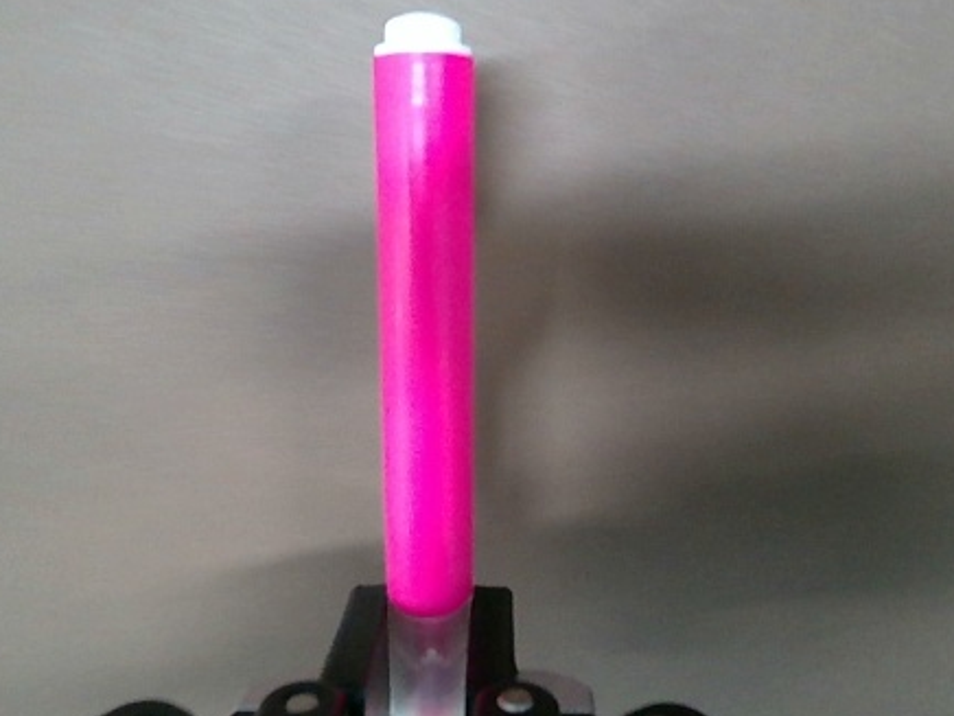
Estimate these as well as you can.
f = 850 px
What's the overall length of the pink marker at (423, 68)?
9.6 cm

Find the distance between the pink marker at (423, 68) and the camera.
12.6 cm

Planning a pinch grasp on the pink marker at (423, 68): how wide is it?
1.5 cm

